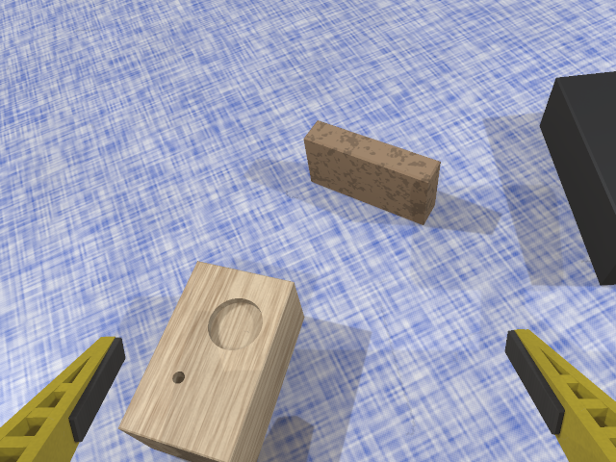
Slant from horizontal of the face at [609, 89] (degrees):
0
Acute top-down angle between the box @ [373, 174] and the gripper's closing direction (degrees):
32
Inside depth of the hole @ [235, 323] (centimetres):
0.4
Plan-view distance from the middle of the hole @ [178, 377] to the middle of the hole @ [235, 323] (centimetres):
2.6
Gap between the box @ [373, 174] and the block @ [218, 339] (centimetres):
6.2
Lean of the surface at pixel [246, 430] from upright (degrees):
0
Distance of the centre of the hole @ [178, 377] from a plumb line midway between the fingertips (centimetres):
5.0
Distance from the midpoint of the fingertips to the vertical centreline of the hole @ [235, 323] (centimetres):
3.9
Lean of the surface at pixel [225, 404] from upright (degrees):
90
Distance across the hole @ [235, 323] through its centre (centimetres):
2.0
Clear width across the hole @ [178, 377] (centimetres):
0.4
